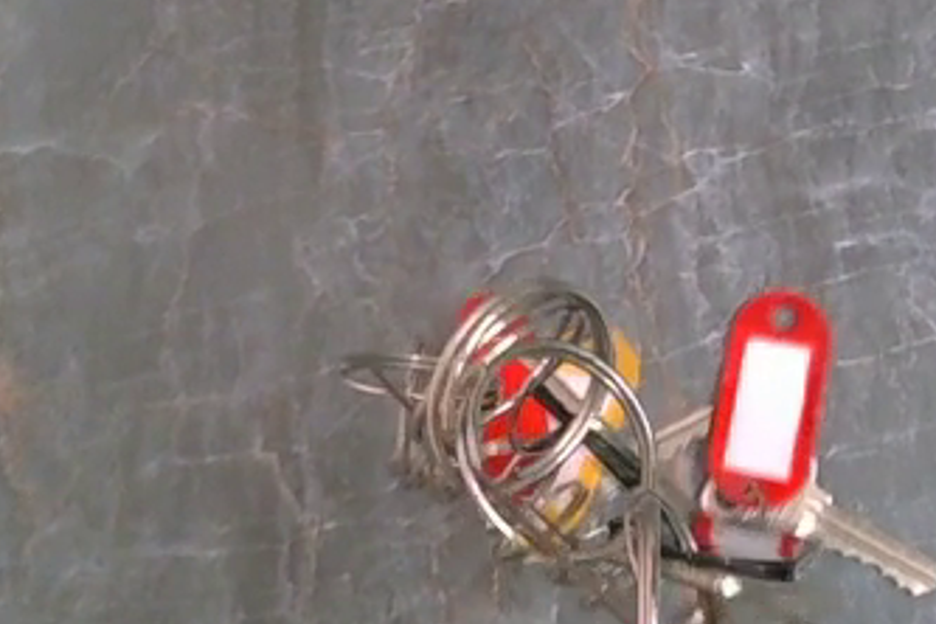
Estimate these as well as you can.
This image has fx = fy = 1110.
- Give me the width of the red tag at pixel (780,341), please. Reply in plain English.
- Around 2.3 centimetres across.
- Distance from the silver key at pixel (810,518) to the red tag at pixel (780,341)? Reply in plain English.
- Around 3.9 centimetres.
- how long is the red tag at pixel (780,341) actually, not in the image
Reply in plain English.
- Around 4.7 centimetres, longest side.
